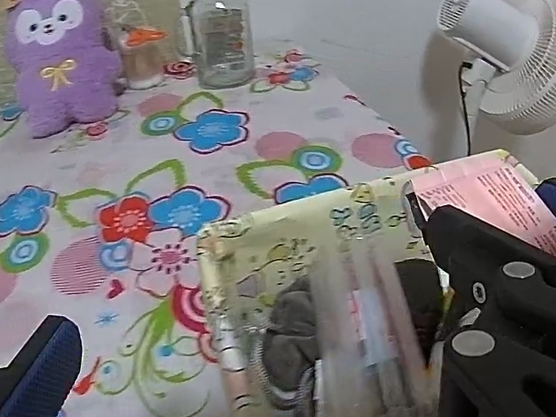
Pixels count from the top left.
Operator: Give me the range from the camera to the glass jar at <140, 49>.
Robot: 56.9 cm.
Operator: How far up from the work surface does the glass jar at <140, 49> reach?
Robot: It's 7.9 cm tall.
